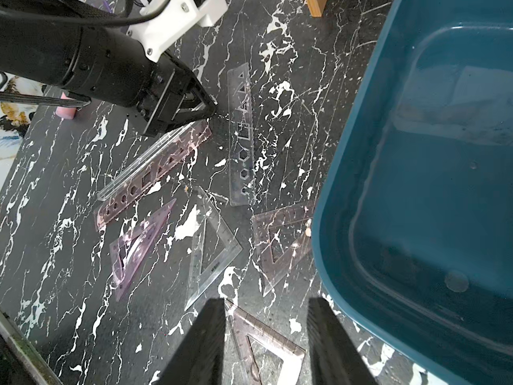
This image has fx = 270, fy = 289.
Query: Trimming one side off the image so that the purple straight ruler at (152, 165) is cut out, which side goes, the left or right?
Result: Left
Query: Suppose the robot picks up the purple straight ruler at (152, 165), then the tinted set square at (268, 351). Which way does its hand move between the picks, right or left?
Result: Right
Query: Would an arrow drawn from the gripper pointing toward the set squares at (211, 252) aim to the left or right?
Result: Left
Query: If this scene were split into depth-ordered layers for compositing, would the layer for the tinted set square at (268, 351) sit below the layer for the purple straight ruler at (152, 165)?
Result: No
